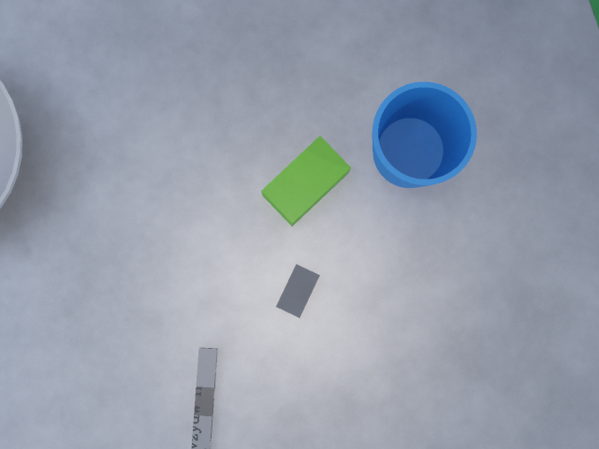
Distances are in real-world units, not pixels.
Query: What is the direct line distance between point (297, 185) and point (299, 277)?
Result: 74 millimeters
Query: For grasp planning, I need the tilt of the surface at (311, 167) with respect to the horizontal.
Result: 0 deg
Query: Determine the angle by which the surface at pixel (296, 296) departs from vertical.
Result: 90 deg
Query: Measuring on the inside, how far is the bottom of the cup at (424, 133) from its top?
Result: 77 millimeters
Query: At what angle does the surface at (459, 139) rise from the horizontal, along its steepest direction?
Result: 84 deg
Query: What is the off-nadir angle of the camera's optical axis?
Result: 5 deg
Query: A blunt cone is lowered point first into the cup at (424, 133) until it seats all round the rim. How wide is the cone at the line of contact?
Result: 70 millimeters
